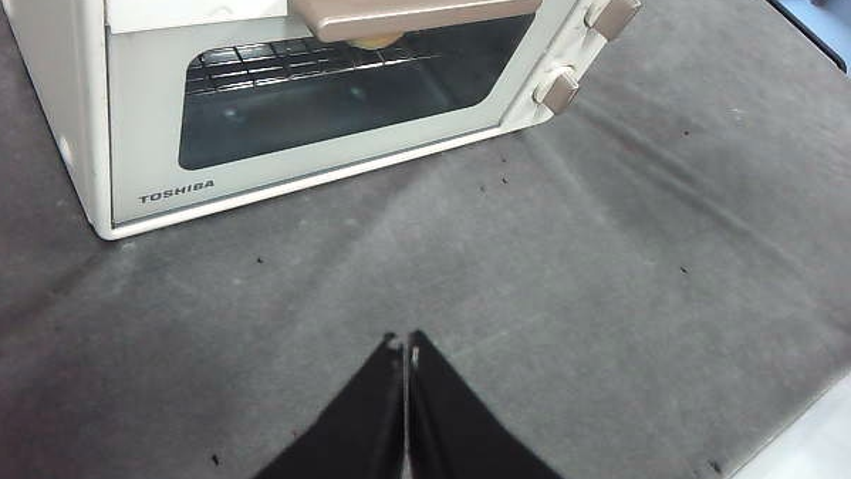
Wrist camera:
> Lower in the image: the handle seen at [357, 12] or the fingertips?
the fingertips
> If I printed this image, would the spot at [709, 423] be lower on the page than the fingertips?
yes
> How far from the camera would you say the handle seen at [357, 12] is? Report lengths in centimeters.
approx. 27.6 cm
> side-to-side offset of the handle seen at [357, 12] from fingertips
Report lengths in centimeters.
left 2.2 cm
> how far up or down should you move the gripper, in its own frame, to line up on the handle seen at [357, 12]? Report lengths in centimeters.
up 4.8 cm
